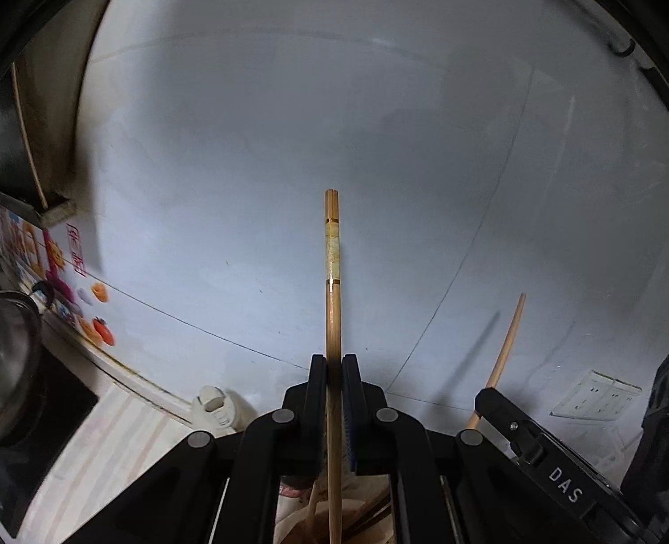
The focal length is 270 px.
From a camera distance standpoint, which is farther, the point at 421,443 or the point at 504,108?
the point at 504,108

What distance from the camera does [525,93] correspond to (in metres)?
0.13

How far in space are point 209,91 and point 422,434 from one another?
0.817 feet

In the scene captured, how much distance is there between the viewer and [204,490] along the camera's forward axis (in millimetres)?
45

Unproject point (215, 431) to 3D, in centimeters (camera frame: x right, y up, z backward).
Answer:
(-13.0, -17.1, -23.8)

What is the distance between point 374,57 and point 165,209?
0.22 metres

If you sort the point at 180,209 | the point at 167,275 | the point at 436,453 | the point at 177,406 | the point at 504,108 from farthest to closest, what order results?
the point at 177,406 > the point at 167,275 > the point at 180,209 > the point at 504,108 > the point at 436,453

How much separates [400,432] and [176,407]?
43.8cm

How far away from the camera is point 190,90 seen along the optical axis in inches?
6.46

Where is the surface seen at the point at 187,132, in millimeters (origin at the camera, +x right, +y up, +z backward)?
(-122, 118, -182)

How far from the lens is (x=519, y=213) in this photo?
17.3cm

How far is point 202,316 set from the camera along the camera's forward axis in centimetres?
26.6

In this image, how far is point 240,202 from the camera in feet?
0.67

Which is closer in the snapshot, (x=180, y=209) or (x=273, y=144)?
(x=273, y=144)

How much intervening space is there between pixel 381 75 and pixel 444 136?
6.1cm

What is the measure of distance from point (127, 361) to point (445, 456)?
491mm

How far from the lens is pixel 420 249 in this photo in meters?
0.20

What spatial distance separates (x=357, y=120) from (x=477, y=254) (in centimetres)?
13.4

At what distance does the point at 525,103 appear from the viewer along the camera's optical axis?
135mm

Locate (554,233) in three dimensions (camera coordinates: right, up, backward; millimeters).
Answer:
(184, 36, -173)

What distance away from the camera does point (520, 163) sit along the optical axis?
157mm

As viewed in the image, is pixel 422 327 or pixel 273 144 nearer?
pixel 273 144

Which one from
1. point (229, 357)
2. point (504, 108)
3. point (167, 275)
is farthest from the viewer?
point (229, 357)
